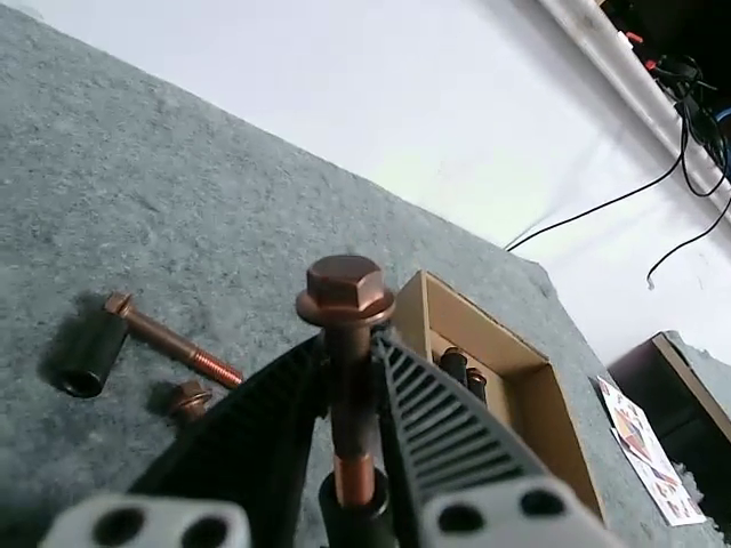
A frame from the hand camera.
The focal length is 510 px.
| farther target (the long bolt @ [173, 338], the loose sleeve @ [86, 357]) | the long bolt |
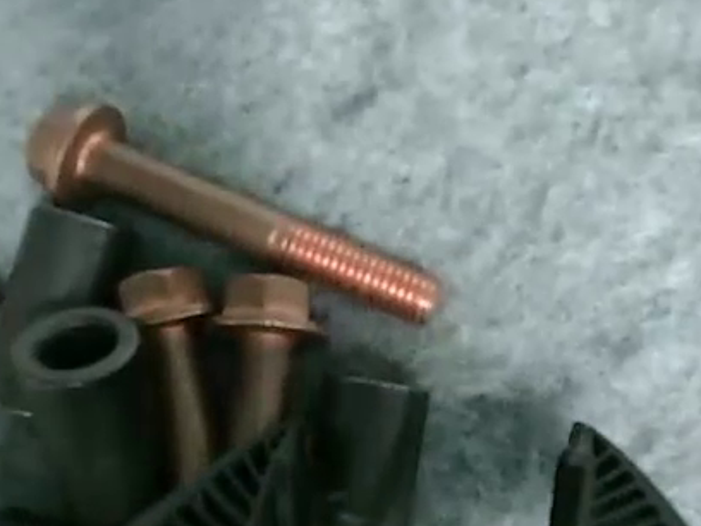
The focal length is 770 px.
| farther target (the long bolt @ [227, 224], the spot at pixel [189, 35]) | the spot at pixel [189, 35] |
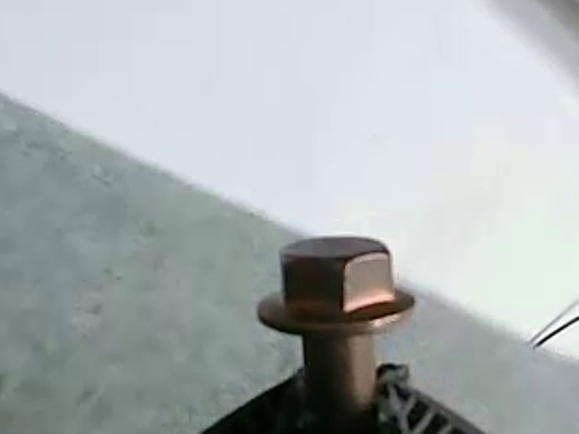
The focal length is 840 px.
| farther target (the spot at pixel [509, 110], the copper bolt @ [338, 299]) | the spot at pixel [509, 110] |
